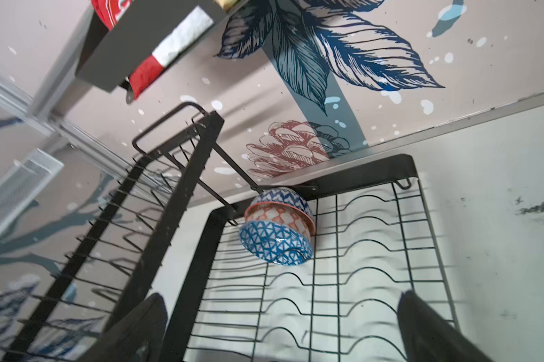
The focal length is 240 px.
The approach depth from the fingertips to the dish rack located at (263, 321) is about 0.161 metres.
Counting only the direction the gripper points, the blue geometric bowl located at (270, 240) is ahead of the jaw tips by 0.209 metres.
Along its own axes, the gripper should go toward the dish rack located at (263, 321) by 0.026 metres to the left and 0.268 metres down.
